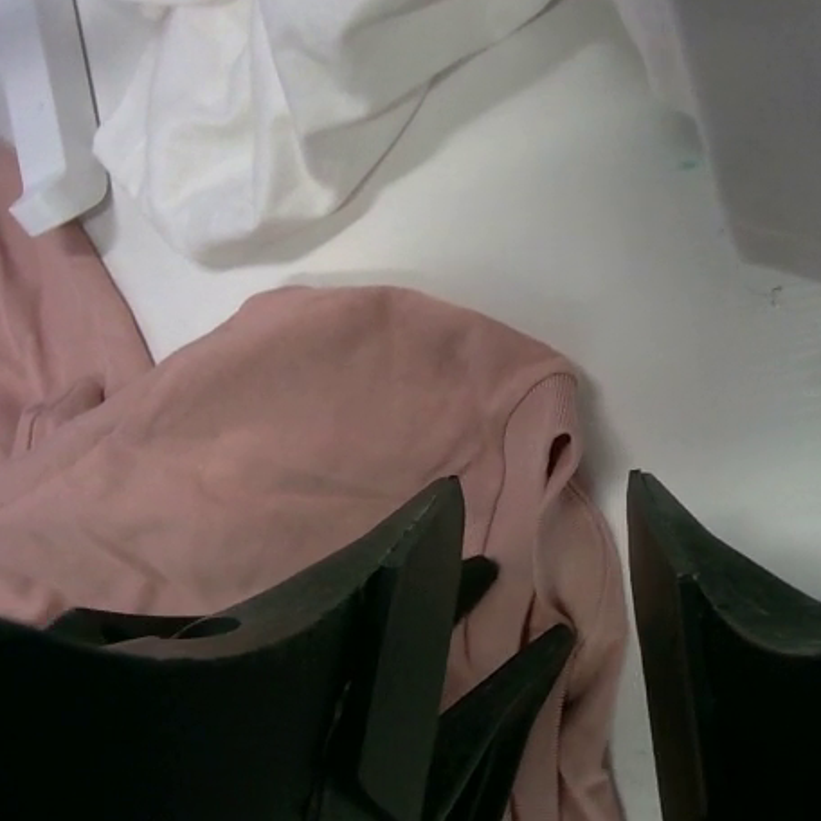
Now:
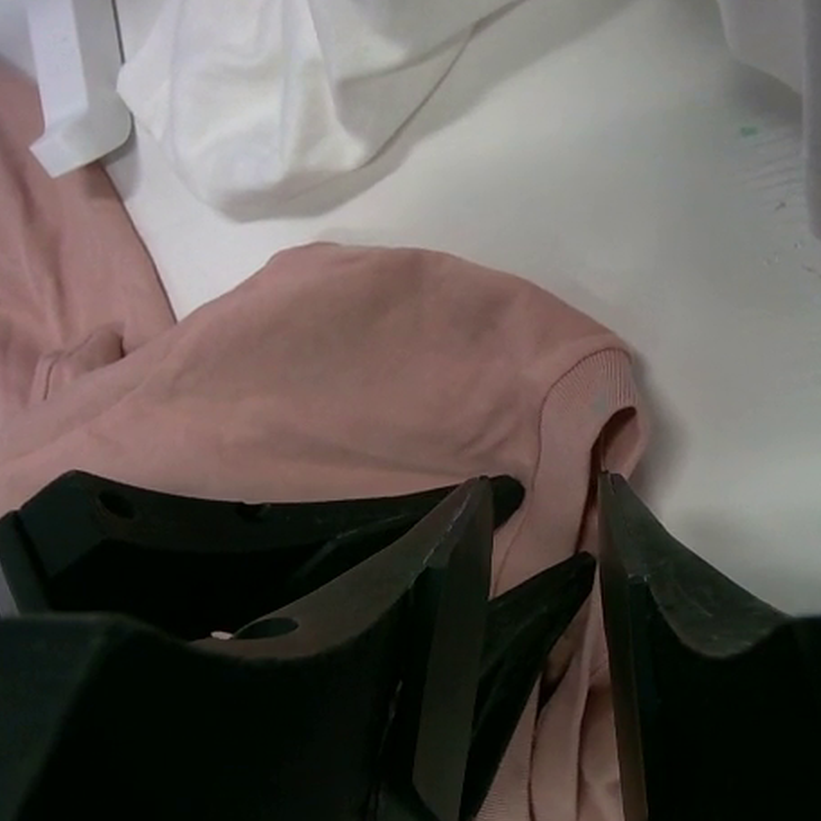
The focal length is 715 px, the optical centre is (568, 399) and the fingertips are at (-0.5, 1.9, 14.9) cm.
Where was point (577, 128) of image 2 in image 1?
[530, 168]
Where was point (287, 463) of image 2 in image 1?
[264, 495]
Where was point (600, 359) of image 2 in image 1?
[553, 383]
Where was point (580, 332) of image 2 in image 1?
[535, 358]
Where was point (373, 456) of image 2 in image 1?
[346, 484]
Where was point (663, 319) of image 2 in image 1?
[613, 342]
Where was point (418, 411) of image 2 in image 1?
[388, 439]
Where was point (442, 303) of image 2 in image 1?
[407, 336]
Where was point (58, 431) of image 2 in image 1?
[38, 480]
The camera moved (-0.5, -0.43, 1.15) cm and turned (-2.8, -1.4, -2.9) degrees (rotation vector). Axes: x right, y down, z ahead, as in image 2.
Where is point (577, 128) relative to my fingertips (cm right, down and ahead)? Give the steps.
In image 1: (530, 168)
Lens distortion: small
With the camera's turn undone = (530, 168) rotated by (2.8, 1.4, 2.9) degrees = (560, 128)
Disparity in x = 560 - 577 = -17 px
Pixels from centre = 560 - 568 = -8 px
Depth = (focal length * move right - pixels from centre * move ahead) / disparity = (715 * (-0.5) - (-8) * 1.15) / (-17) = (-357.5 - (-9.2)) / (-17) = -348.3 / (-17) = 20.5 cm
Right of the camera = (x - centre x) * depth / focal length = (577 - 568) * 20.5 / 715 = 0.3 cm
Down from the camera = (y - centre y) * depth / focal length = (128 - 399) * 20.5 / 715 = -7.8 cm
Offset = (right, down, depth) - fingertips = (0.3, -7.8, 20.5) - (-0.5, 1.9, 14.9) = (0.8, -9.7, 5.6) cm
Between the fingers? no
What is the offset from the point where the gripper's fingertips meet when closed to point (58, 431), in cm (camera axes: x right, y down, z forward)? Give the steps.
In image 1: (38, 480)
Lens distortion: small
With the camera's turn undone = (38, 480) rotated by (2.8, 1.4, 2.9) degrees = (64, 418)
Disparity in y = 418 - 431 = -13 px
Pixels from centre = 418 - 399 = 19 px
Depth = (focal length * move down - pixels from centre * move ahead) / disparity = (715 * (-0.43) - 19 * 1.15) / (-13) = (-307.45 - 21.85) / (-13) = -329.3 / (-13) = 25.3 cm
Right of the camera: about -18.4 cm
Down from the camera: about 1.1 cm
Offset = (right, down, depth) - fingertips = (-18.4, 1.1, 25.3) - (-0.5, 1.9, 14.9) = (-17.9, -0.8, 10.4) cm
Between the fingers? no
